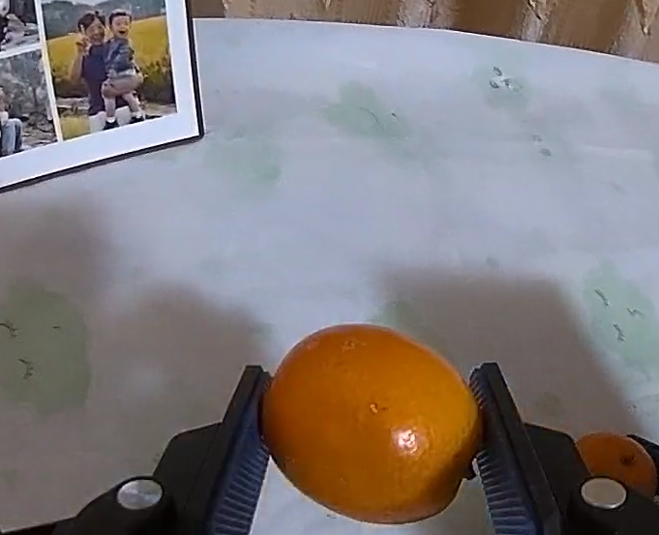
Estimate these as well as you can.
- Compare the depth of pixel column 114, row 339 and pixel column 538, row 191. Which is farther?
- pixel column 538, row 191
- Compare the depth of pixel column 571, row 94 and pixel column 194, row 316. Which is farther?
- pixel column 571, row 94
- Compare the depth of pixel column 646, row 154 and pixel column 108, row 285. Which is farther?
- pixel column 646, row 154
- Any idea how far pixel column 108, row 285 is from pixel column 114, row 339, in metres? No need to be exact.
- 0.03 m
